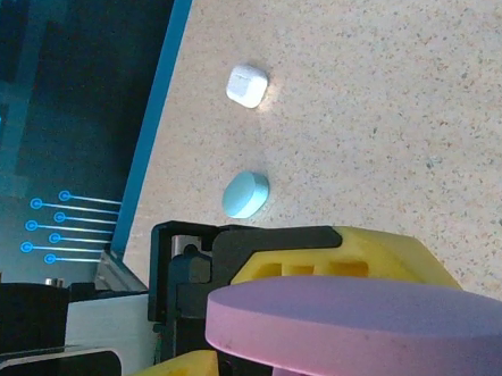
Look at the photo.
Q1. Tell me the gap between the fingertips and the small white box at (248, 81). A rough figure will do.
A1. Approximately 18 inches.

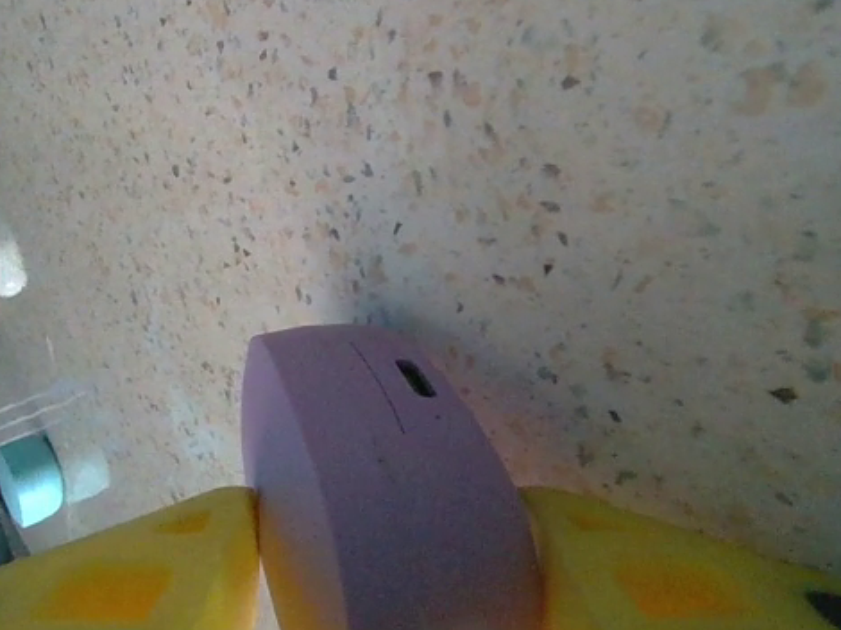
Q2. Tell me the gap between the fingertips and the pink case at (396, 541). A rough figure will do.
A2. Approximately 1 inch.

